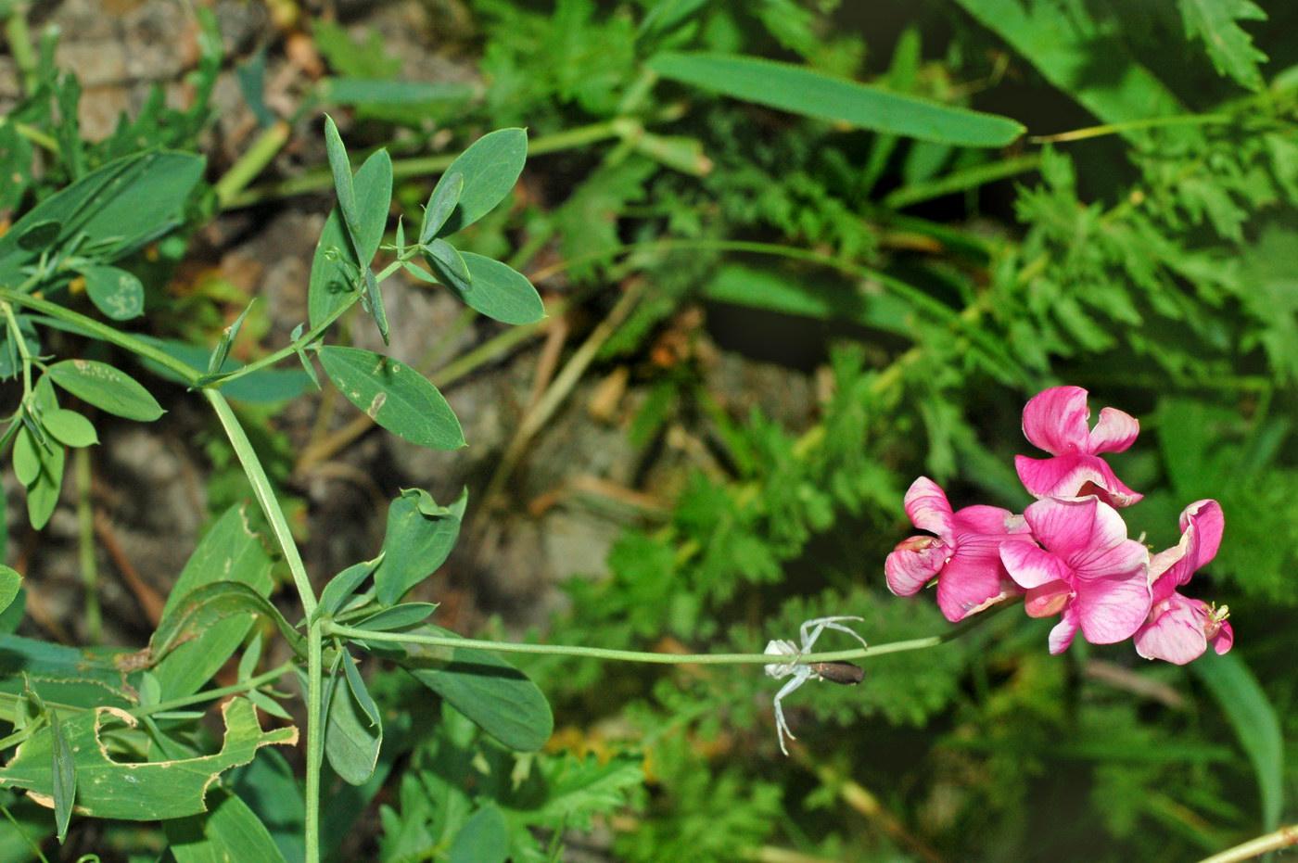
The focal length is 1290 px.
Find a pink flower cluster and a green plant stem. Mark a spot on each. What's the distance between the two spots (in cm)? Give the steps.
Pink flower cluster: at (1068, 545), depth ≈ 14.2 cm
Green plant stem: at (665, 655), depth ≈ 14.2 cm
Difference across the image ≈ 4.6 cm
Depth difference = 14.2 − 14.2 = 0.0 cm
Total distance = √(difference across the image² + depth difference²) = √(4.6² + 0.0²) = 4.6 cm
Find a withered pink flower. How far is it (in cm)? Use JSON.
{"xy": [1177, 610], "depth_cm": 14.7}
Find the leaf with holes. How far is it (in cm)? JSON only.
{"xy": [393, 396], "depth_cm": 15.2}
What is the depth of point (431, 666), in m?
0.164
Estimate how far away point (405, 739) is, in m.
0.205
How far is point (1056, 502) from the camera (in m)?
0.142
